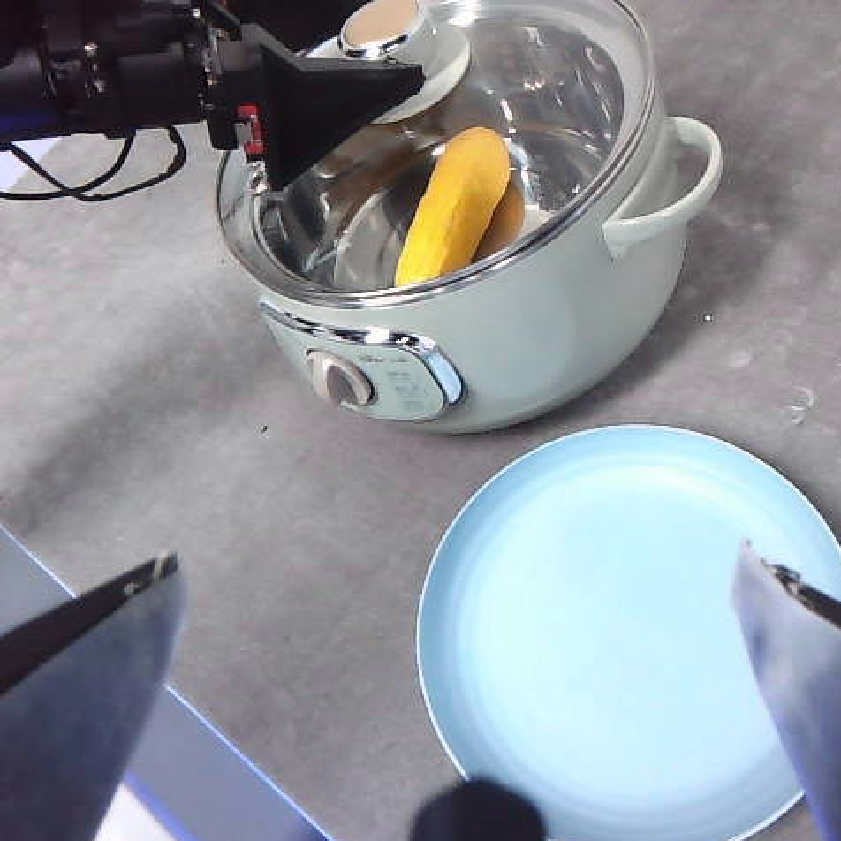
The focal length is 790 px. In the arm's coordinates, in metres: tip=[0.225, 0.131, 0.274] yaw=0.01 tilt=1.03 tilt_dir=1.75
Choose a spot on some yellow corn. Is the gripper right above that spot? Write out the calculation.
Yellow corn: at (465, 186)
Where the gripper would land: (626, 836)
Error right in the picture: about -0.046 m
Error up in the picture: about 0.324 m
Picture right, in the arm's axes = (cos(yaw), sin(yaw)) = (cos(0.01), sin(0.01)) = (1.000, 0.010)
Picture up, in the arm's axes = (-sin(yaw), cos(yaw)) = (-0.010, 1.000)
Move = error right * picture right + error up * picture up = -0.046 * (1.000, 0.010) + 0.324 * (-0.010, 1.000) = (-0.049, 0.324) m
Goal = tip + move = (0.225, 0.131) + (-0.049, 0.324) = (0.176, 0.455) m
Distance to move = sqrt((-0.049)^2 + 0.324^2) = 0.328 m
Lined up (within 0.02 m)? 0.328 >= 0.02, so no
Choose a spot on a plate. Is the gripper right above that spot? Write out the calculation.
Plate: at (587, 679)
Where the gripper would land: (626, 836)
Error right in the picture: about -0.010 m
Error up in the picture: about 0.065 m
Picture right, in the arm's axes = (cos(yaw), sin(yaw)) = (cos(0.01), sin(0.01)) = (1.000, 0.010)
Picture up, in the arm's axes = (-sin(yaw), cos(yaw)) = (-0.010, 1.000)
Move = error right * picture right + error up * picture up = -0.010 * (1.000, 0.010) + 0.065 * (-0.010, 1.000) = (-0.011, 0.065) m
Goal = tip + move = (0.225, 0.131) + (-0.011, 0.065) = (0.214, 0.196) m
Distance to move = sqrt((-0.011)^2 + 0.065^2) = 0.066 m
Lined up (within 0.02 m)? 0.066 >= 0.02, so no
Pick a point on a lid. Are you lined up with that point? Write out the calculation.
Lid: at (560, 69)
Where the gripper would land: (626, 836)
Error right in the picture: about 0.018 m, after correcting for the viewing angle (in raw pixels, the point is left of the landing spot)
Error up in the picture: about 0.375 m
Picture right, in the arm's axes = (cos(yaw), sin(yaw)) = (cos(0.01), sin(0.01)) = (1.000, 0.010)
Picture up, in the arm's axes = (-sin(yaw), cos(yaw)) = (-0.010, 1.000)
Move = error right * picture right + error up * picture up = 0.018 * (1.000, 0.010) + 0.375 * (-0.010, 1.000) = (0.014, 0.375) m
Goal = tip + move = (0.225, 0.131) + (0.014, 0.375) = (0.239, 0.506) m
Distance to move = sqrt(0.014^2 + 0.375^2) = 0.375 m
Lined up (within 0.02 m)? 0.375 >= 0.02, so no
